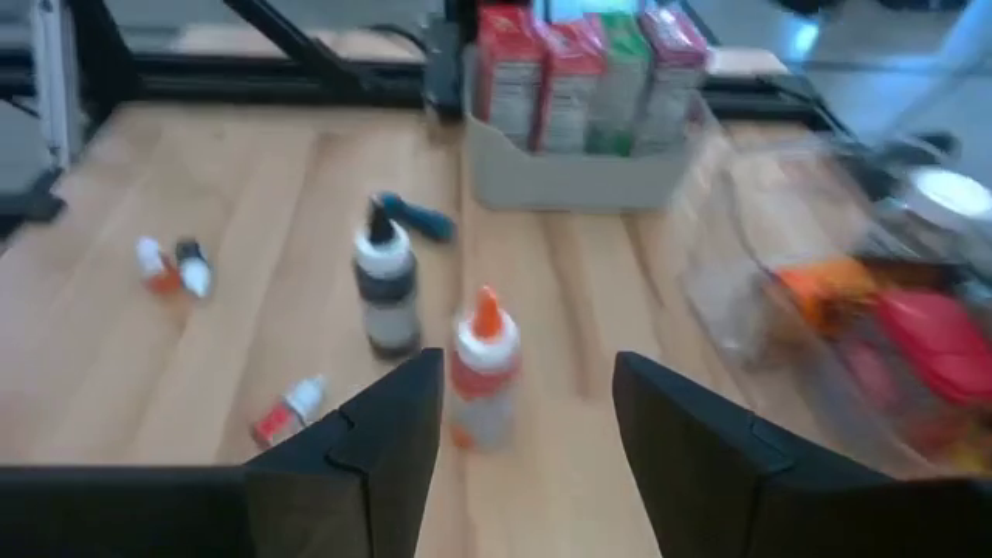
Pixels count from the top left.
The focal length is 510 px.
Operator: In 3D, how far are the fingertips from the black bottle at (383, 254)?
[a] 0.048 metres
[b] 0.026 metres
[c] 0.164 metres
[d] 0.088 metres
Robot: [c]
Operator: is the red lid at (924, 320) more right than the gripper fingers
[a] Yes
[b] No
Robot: [a]
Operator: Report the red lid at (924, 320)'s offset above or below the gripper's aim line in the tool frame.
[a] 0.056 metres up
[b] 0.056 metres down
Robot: [b]
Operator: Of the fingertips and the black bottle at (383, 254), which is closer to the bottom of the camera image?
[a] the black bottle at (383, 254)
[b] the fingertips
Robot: [b]
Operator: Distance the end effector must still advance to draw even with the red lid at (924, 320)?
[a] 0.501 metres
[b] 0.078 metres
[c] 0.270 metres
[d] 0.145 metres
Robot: [d]
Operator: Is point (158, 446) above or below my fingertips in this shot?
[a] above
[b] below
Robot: [b]
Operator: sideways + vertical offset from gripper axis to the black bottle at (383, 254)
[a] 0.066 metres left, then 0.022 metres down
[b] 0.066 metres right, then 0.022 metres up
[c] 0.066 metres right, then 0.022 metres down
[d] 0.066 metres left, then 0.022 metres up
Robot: [a]
